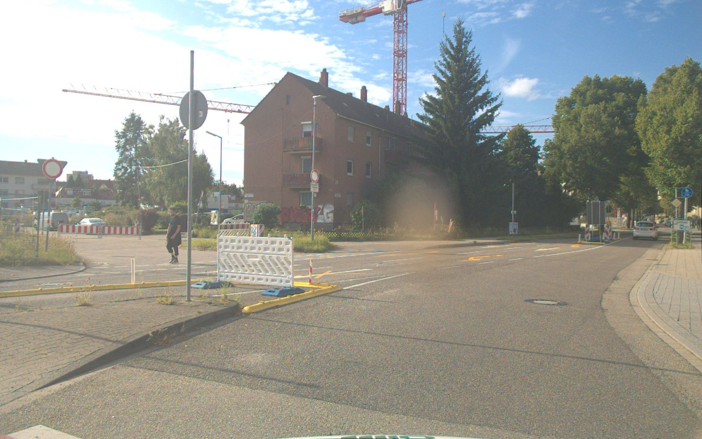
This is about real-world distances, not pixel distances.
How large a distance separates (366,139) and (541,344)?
152 ft

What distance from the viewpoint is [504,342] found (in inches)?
290

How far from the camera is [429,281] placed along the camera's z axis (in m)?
14.5

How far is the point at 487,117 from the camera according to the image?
2045 inches

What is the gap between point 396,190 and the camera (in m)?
50.0

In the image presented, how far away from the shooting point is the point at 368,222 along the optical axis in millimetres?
46060

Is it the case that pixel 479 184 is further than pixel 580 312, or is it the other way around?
pixel 479 184

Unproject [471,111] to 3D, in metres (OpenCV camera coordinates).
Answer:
(10.57, -9.13, 54.42)

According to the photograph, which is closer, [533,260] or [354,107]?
[533,260]

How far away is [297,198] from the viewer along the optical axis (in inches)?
1961

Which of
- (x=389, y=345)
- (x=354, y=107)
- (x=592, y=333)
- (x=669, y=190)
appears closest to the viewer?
(x=389, y=345)

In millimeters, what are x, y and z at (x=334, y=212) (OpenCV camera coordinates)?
(-1791, -288, 48260)

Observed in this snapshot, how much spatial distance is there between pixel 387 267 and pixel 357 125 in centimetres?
3431

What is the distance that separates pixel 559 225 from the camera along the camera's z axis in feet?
252

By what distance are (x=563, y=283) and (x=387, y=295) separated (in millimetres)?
5666

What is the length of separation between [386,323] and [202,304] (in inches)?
110

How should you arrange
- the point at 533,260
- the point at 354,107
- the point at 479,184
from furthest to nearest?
the point at 354,107
the point at 479,184
the point at 533,260

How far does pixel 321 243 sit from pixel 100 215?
156 ft

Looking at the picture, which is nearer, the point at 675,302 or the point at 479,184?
the point at 675,302

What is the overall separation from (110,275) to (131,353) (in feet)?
32.9

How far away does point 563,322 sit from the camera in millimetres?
8971

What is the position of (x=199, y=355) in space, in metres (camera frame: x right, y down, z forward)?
(-1.71, 1.44, 6.40)

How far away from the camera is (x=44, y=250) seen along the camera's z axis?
18.5 m
